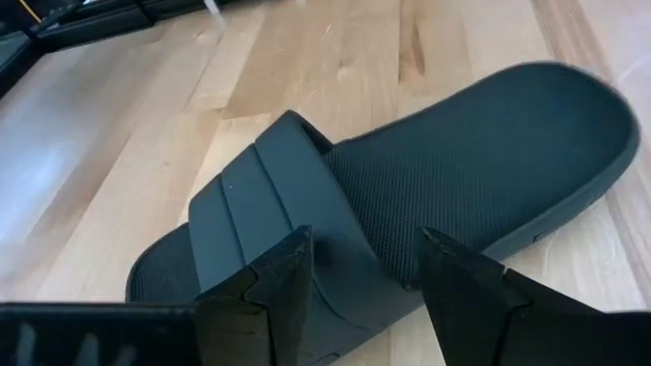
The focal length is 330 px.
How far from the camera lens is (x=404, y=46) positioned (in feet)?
0.832

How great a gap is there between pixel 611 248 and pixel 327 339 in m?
0.124

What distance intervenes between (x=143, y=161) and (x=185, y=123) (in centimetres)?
4.5

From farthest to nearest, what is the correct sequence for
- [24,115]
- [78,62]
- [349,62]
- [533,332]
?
[78,62] → [24,115] → [349,62] → [533,332]

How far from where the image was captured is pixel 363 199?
0.450 feet

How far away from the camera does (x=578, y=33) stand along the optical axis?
212mm

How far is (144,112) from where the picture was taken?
30.6 centimetres

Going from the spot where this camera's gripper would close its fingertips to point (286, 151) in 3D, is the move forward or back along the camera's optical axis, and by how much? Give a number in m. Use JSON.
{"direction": "forward", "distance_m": 0.019}

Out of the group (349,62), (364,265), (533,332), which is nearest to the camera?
(533,332)

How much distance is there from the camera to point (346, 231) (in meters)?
0.106

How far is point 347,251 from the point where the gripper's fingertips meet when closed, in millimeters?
6

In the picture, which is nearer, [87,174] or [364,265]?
[364,265]

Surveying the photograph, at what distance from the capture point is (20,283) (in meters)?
0.223

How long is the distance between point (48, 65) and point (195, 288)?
1.616ft

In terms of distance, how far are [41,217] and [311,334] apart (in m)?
0.267

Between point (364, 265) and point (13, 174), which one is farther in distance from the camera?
point (13, 174)

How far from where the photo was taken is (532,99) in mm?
147

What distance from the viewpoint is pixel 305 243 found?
93mm

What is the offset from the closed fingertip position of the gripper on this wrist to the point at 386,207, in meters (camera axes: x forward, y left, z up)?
(0.023, -0.013, 0.010)

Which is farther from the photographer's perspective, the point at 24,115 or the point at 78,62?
the point at 78,62

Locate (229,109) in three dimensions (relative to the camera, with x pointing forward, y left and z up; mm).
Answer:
(270, 81, 64)

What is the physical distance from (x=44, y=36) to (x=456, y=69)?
22.73 inches

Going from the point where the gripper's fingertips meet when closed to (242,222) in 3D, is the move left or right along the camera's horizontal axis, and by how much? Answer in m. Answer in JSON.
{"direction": "left", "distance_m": 0.043}

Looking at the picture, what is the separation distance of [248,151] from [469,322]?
0.108 m

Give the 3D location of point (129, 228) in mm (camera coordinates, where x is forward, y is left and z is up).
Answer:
(224, 136, -29)

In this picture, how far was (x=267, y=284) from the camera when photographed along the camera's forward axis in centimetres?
6.8

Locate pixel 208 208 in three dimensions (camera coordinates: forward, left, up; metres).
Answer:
(0.139, 0.051, -0.009)
